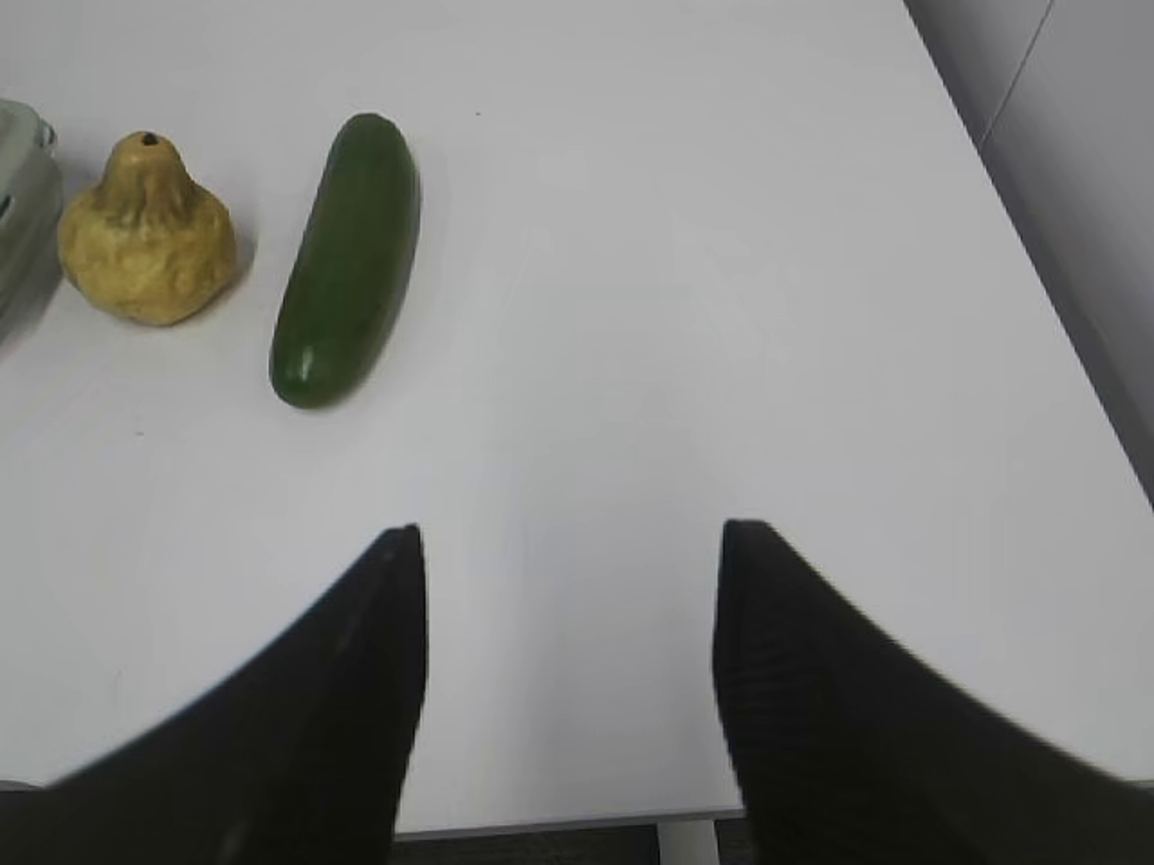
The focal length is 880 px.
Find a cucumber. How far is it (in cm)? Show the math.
Pixel: (347, 253)
Opposite edges: (300, 249), (406, 282)
Size in pixels = √((406 − 300)² + (282 − 249)²) = 111 px
Physical size ≈ 5.1 cm
Distance = focal length × physical size ÷ size in pixels = 880 × 5.1 ÷ 111 = 40.4 cm
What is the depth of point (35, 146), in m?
0.414
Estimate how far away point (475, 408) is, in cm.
40.7
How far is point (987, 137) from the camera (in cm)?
57.5
